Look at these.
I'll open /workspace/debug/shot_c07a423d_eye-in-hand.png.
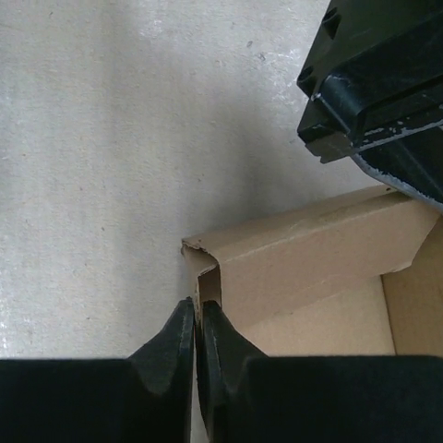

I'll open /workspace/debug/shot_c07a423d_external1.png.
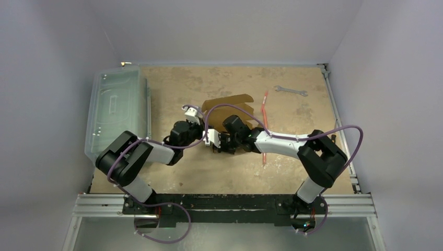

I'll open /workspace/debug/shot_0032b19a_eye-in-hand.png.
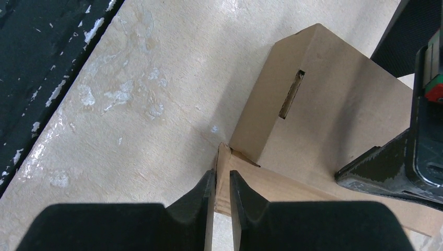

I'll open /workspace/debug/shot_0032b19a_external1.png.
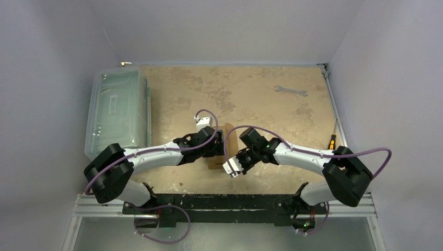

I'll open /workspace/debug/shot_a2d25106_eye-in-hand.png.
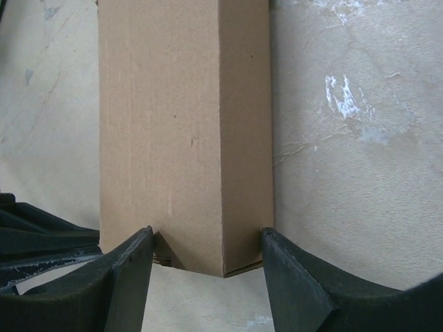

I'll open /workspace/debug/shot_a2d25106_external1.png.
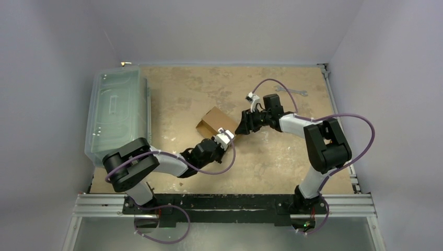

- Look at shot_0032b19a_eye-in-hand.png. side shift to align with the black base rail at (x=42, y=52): 0.11 m to the left.
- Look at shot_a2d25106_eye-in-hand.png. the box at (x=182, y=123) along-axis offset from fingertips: 0.03 m.
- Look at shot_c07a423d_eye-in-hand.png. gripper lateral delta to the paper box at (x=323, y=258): 0.05 m to the right.
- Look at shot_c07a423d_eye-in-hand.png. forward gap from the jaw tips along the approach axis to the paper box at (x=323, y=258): 0.01 m.
